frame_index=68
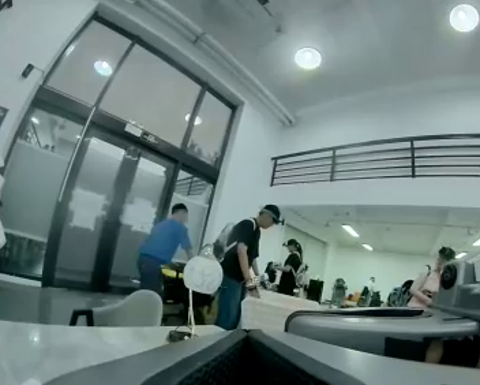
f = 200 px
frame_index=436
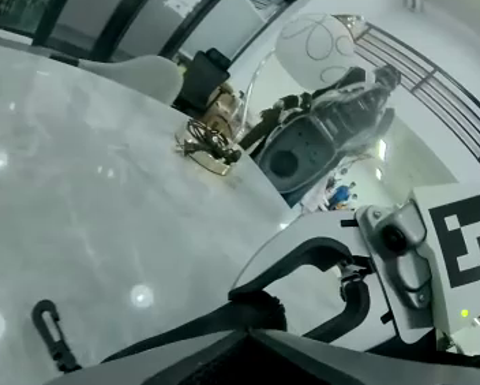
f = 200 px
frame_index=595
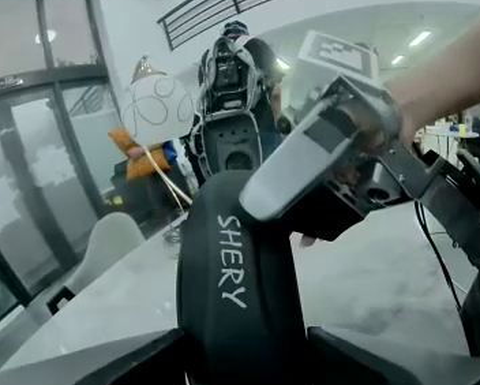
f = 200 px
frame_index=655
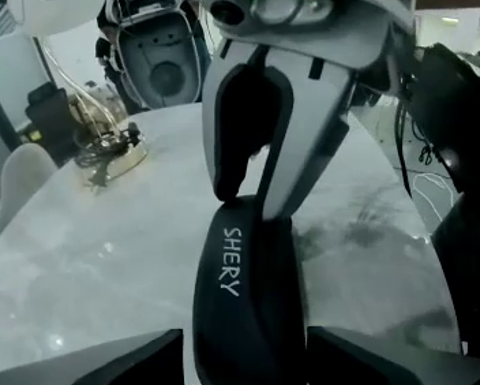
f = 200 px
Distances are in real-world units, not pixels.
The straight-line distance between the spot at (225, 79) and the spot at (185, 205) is 0.15 m.
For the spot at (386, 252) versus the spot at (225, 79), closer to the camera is the spot at (225, 79).
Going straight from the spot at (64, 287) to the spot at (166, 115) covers 0.48 m.
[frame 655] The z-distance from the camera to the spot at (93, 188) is 0.31 m.
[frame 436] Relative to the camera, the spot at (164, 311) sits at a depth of 0.15 m.
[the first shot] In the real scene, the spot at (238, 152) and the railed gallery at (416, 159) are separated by 3.37 m, point to point.
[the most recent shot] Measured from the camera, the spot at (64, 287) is 0.17 m away.
